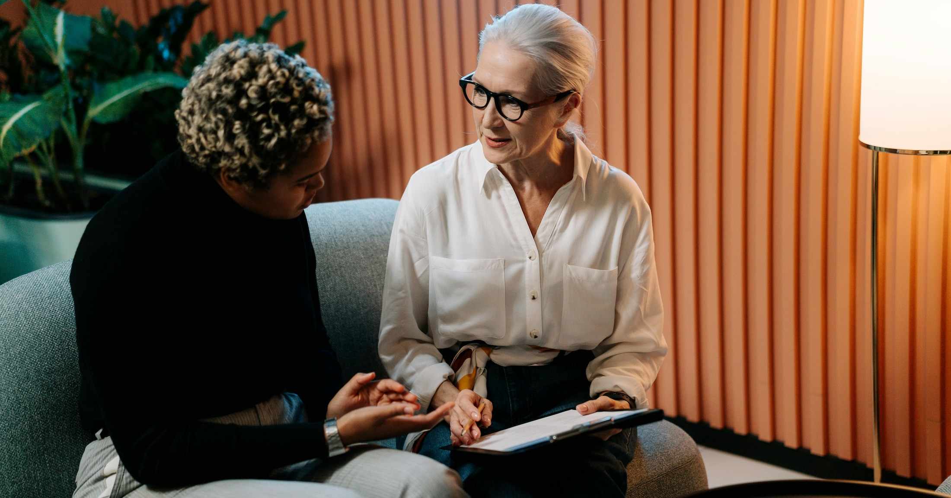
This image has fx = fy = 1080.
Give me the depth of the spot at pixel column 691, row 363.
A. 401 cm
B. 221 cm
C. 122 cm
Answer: B. 221 cm
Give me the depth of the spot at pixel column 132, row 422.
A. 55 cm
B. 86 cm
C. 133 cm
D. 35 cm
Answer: C. 133 cm
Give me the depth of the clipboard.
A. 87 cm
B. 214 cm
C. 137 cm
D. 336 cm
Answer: C. 137 cm
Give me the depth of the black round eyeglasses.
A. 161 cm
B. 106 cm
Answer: A. 161 cm
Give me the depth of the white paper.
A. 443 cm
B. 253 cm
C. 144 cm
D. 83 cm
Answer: C. 144 cm
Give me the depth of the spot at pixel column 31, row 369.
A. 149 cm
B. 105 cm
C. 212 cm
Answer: A. 149 cm
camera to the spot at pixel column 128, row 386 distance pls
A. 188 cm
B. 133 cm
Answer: B. 133 cm
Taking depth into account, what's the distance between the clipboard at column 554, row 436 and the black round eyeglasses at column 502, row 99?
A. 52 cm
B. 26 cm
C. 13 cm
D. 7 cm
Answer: A. 52 cm
